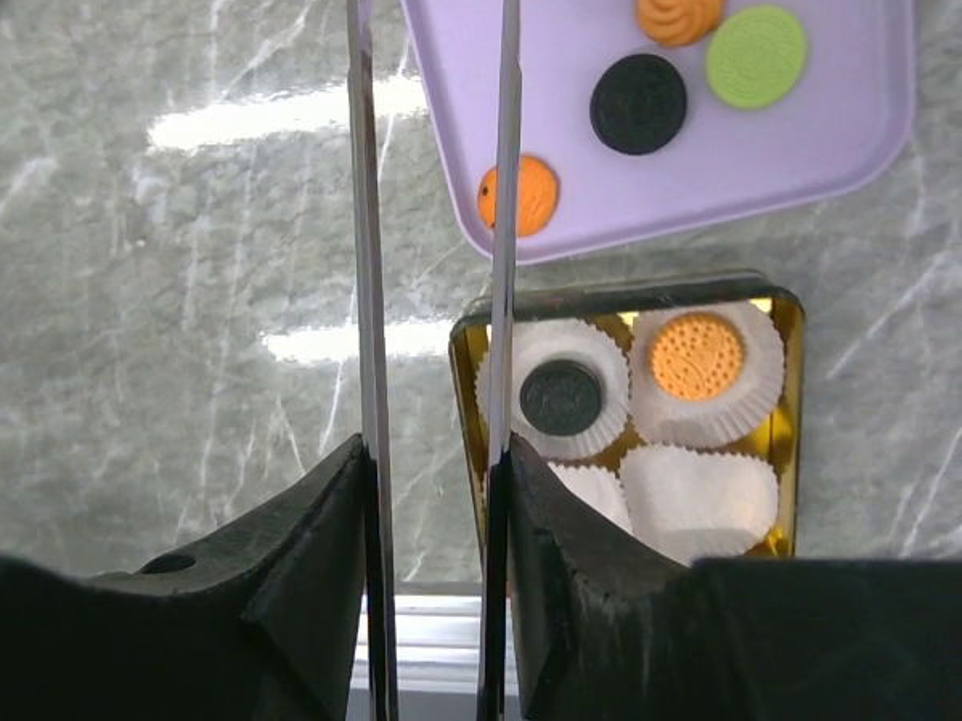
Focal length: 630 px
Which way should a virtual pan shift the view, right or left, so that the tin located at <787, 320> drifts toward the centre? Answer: right
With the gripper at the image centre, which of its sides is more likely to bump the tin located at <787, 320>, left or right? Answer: right
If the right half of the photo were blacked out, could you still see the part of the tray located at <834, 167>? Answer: no
